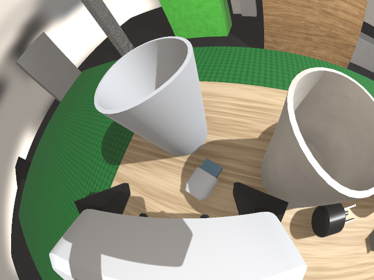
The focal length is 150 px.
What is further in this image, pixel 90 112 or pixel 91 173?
pixel 90 112

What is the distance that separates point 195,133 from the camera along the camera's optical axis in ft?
0.438

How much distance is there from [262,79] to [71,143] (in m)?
0.376

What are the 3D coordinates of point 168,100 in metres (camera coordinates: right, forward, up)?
(-0.010, 0.081, 0.022)

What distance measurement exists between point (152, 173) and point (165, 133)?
3.11 inches

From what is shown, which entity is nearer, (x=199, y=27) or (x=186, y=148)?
(x=186, y=148)

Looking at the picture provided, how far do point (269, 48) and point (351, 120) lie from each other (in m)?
1.340

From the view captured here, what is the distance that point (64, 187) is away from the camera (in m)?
0.215

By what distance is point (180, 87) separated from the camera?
0.081m

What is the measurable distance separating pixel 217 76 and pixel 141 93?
12.0 centimetres

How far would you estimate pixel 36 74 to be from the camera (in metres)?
1.216

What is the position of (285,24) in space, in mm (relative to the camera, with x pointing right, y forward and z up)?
(740, 723, 862)

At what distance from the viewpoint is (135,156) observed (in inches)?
7.42

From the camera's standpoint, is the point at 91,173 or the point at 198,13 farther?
the point at 198,13

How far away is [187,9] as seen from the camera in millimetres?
1244

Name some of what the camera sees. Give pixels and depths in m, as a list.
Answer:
- plug (203,179): 0.135 m
- mug (325,140): 0.099 m
- cup (165,106): 0.084 m

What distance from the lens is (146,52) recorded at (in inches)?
4.65

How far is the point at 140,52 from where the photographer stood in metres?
0.117
